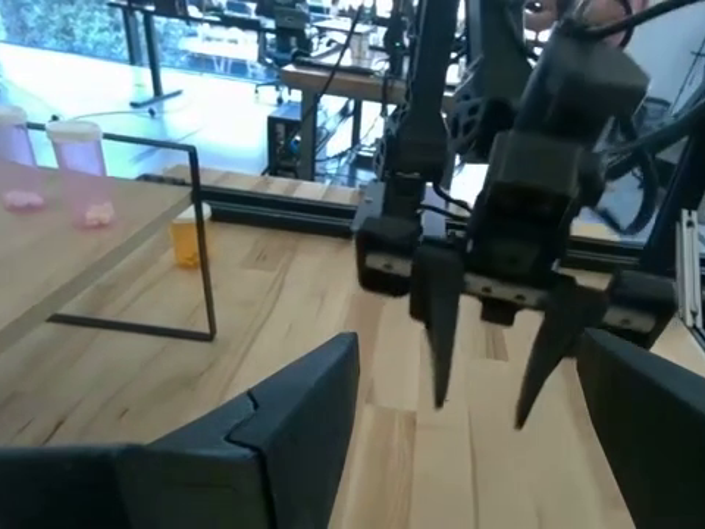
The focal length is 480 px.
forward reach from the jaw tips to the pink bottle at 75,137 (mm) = 176
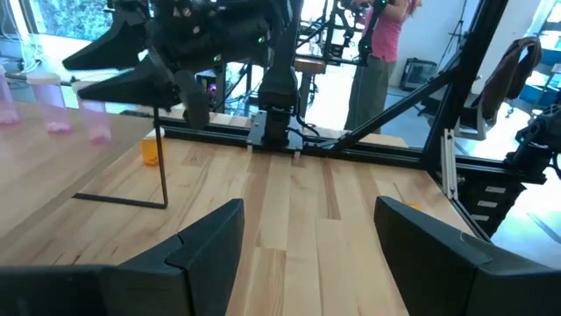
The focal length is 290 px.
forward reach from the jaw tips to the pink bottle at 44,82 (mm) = 192
